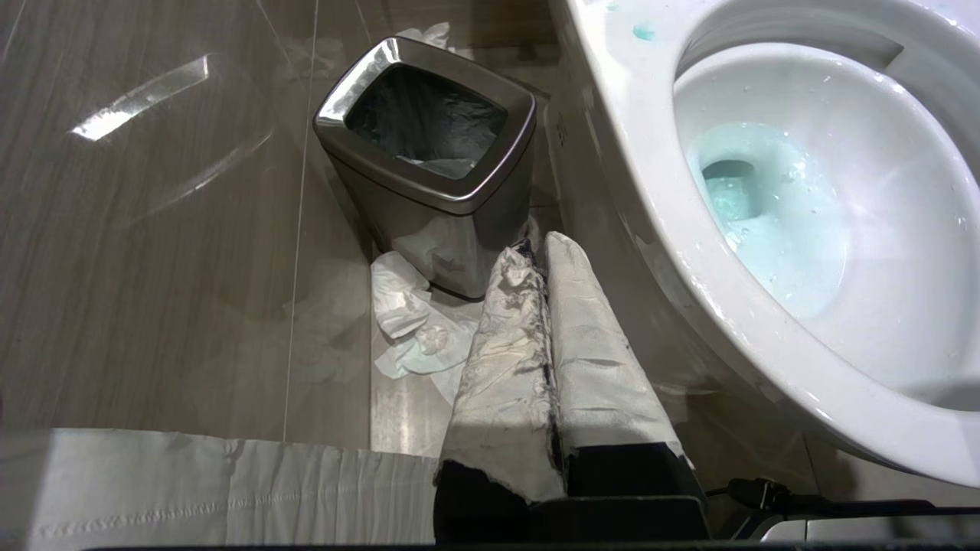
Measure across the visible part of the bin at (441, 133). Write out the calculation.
Actual size ≈ 27.9 cm
Endpoints: (376, 242), (482, 67)
Size in the image = √((482 - 376)² + (242 - 67)²) = 205 px
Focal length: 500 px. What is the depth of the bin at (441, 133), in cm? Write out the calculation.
Distance from the camera = focal length × actual size / size in the image = 500 × 27.9 / 205 = 68.0 cm
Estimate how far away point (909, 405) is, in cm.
31.6
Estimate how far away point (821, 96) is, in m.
0.530
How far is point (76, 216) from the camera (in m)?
0.235
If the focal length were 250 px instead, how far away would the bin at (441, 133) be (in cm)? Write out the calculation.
Distance from the camera = focal length × actual size / size in the image = 250 × 27.9 / 205 = 34.0 cm
